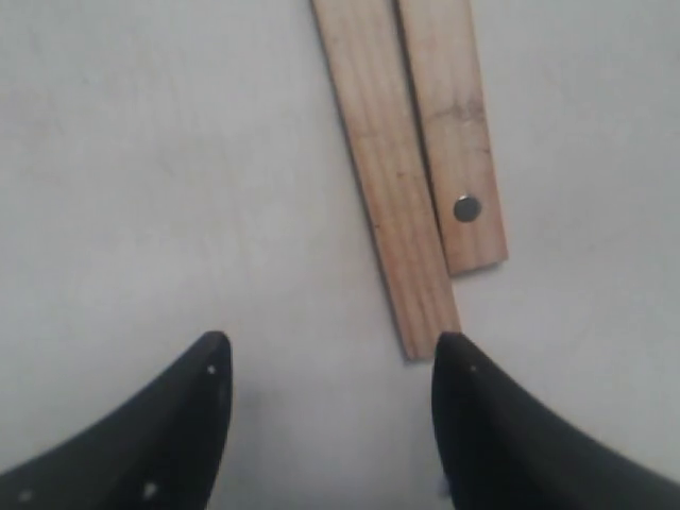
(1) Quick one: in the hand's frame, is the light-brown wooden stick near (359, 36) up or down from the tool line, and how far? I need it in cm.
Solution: The gripper should go 7.2 cm up.
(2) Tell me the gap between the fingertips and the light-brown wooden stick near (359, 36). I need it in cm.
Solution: It's 8.5 cm.
